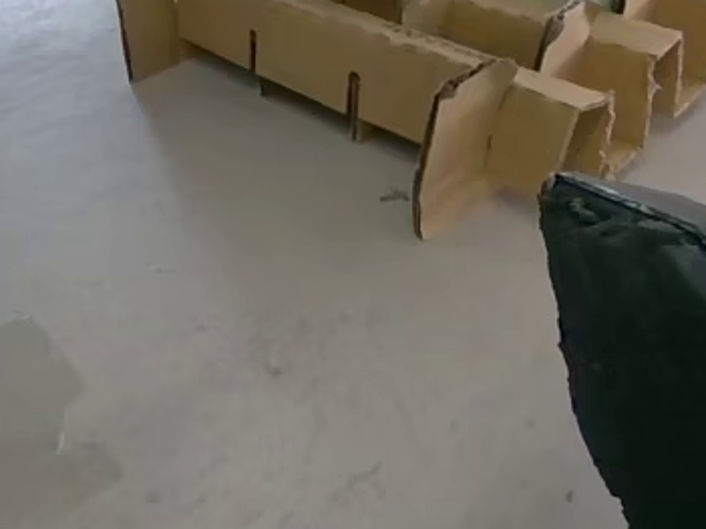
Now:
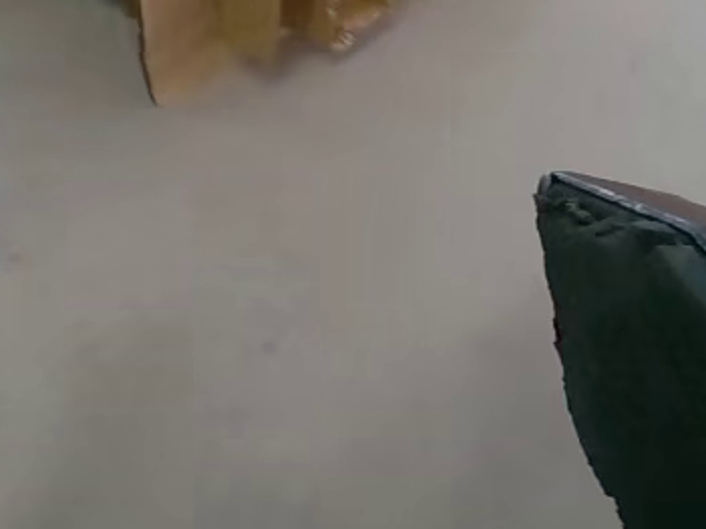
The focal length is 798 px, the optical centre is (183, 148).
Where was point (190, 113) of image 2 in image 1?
[456, 252]
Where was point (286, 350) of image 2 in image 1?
hidden
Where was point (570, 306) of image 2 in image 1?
on the gripper
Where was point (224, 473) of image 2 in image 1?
out of view
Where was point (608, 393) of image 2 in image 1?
on the gripper
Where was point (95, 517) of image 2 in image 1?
out of view
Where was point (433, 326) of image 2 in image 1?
out of view
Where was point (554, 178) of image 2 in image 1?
on the gripper
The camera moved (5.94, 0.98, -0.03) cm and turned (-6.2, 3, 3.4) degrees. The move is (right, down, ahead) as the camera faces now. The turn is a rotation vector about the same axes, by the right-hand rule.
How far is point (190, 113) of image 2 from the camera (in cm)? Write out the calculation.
Match in image 1: (456, 252)
Lens distortion: small
Without the rotation = (456, 252) rotated by (6.2, -3, -3.4) degrees = (411, 149)
Disparity in x = 411 − 190 = 221 px
Pixels from centre = 411 − 183 = 228 px
Depth = (focal length × move right − pixels from centre × move ahead) ÷ disparity = (798 × 5.94 − 228 × (-0.03)) ÷ 221 = (4740.12 − (-6.84)) ÷ 221 = 4746.96 ÷ 221 = 21.5 cm
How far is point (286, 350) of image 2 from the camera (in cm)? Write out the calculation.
Match in image 1: hidden, so can't triangulate
Depth by eye ≈ 15.0 cm
